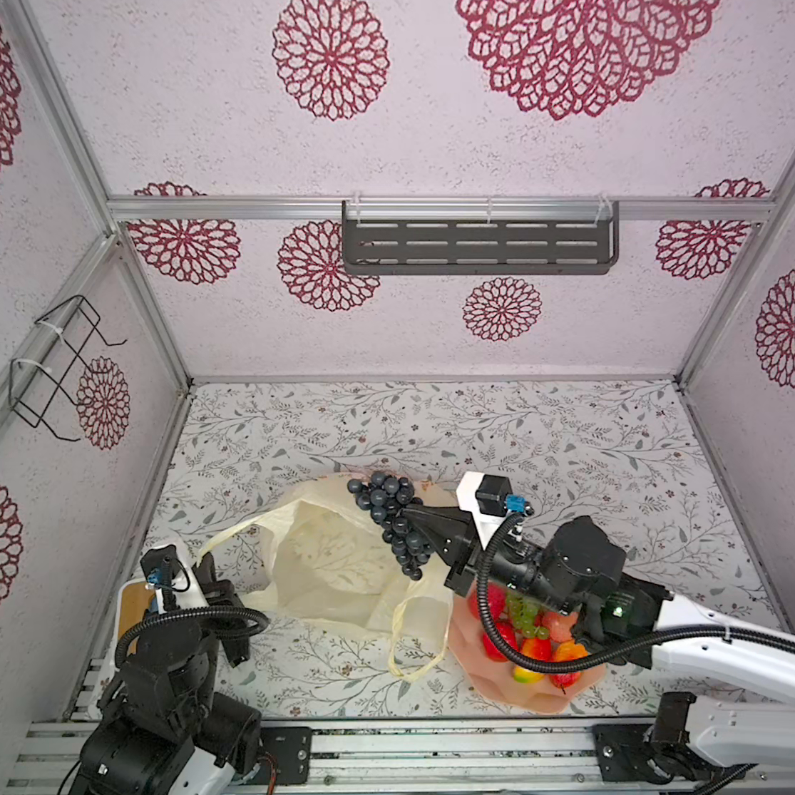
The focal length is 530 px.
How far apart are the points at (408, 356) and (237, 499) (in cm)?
49.6
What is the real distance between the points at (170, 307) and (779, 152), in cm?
116.6
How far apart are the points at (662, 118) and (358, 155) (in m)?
0.491
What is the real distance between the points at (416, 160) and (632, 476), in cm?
72.0
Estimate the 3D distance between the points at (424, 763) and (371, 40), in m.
1.042
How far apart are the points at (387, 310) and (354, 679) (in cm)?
72.2
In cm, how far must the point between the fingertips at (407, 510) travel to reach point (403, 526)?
2.2
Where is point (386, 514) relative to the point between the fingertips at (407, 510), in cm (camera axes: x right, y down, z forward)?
-2.4, 0.3, -1.5
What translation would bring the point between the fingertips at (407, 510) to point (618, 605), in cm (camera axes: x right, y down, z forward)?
21.4, 8.5, -7.4
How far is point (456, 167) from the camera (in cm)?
90.9
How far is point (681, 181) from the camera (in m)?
0.929
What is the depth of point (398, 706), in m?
0.802
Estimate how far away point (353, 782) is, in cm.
75.1
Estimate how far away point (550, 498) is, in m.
1.043
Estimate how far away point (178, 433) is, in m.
1.151
